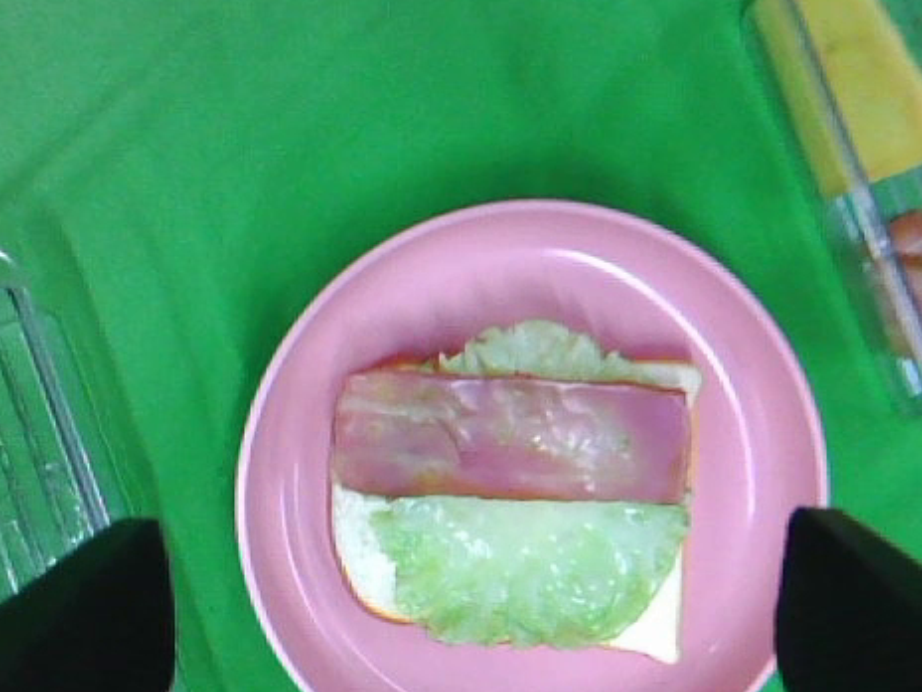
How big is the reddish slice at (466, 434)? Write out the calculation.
Real size ~ 12.6 cm
Edge pixels: (335, 432), (689, 440)
Apparent size = sqrt((689 - 335)**2 + (440 - 432)**2) = 354 px
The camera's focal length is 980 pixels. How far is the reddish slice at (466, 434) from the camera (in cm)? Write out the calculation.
Depth = focal length * real size / apparent size = 980 * 12.6 / 354 = 34.9 cm
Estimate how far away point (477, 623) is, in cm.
35.0
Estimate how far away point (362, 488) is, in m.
0.346
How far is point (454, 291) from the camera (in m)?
0.364
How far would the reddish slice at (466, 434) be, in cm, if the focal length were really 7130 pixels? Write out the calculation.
Depth = focal length * real size / apparent size = 7130 * 12.6 / 354 = 253.8 cm
